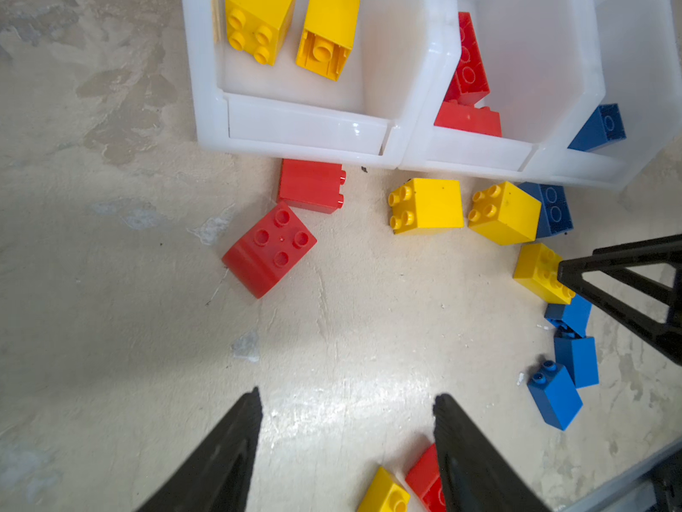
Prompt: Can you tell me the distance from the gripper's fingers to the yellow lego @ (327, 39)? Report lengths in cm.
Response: 19.0

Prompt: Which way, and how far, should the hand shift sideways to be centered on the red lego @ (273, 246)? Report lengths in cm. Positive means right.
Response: -4.5

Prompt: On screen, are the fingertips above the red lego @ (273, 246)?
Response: no

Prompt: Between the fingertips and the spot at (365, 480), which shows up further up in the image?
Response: the fingertips

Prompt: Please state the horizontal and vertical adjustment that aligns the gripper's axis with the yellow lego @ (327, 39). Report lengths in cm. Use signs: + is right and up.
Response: [-1.5, 11.6]

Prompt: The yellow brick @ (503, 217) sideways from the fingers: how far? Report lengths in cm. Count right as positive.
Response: 11.2

